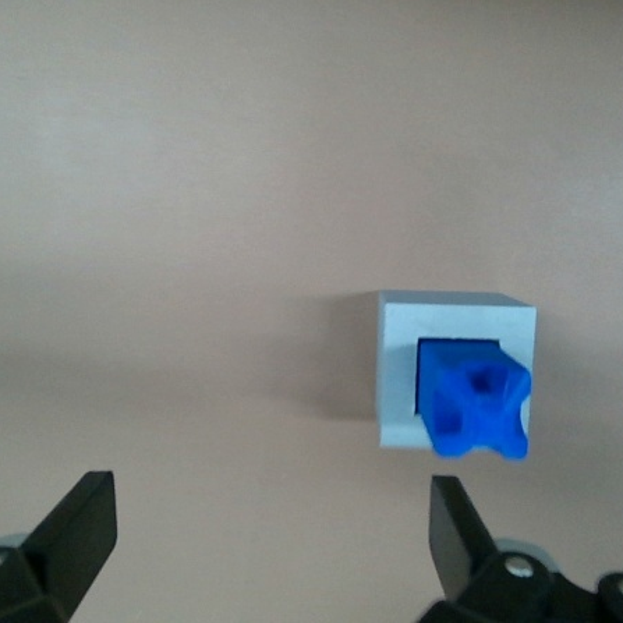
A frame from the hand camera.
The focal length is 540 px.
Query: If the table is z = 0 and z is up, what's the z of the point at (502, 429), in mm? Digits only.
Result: 148
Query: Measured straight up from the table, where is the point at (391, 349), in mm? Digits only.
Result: 78
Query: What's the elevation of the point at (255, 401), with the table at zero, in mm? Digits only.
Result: 0
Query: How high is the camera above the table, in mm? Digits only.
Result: 400
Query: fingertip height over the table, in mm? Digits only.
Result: 252
